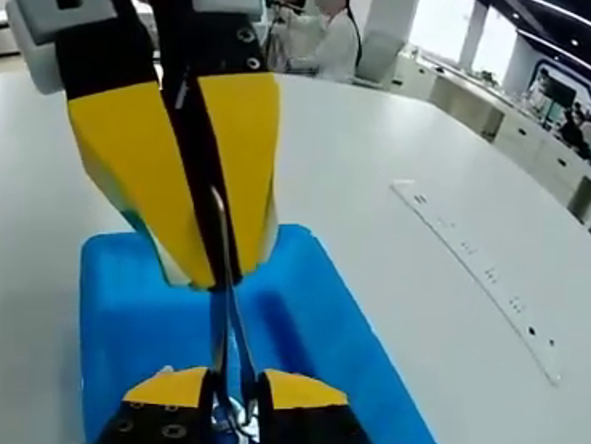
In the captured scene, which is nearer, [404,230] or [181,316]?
[181,316]

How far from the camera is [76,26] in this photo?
0.059 metres

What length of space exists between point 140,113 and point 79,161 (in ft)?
0.881

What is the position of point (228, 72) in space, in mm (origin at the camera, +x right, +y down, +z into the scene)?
(-15, -37, 76)

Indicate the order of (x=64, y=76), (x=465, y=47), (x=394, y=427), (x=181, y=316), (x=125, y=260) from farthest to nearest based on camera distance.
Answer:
(x=465, y=47) → (x=181, y=316) → (x=125, y=260) → (x=394, y=427) → (x=64, y=76)

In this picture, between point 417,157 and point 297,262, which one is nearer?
point 297,262

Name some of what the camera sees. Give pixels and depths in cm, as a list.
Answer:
- container (341, 339): 16.0 cm

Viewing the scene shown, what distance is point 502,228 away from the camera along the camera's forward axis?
406mm

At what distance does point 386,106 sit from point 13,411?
0.805 meters

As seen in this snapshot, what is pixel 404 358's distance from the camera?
7.97 inches

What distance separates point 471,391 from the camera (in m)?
0.191

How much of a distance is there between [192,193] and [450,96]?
3.246 metres

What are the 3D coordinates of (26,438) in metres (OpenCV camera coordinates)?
(-0.117, 0.102, 0.094)

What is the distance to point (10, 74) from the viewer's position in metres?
0.425

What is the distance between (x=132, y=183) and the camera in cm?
6.3

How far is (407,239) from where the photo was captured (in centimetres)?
31.4

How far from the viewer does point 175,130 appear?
0.227 ft

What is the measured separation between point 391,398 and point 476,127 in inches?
132.23
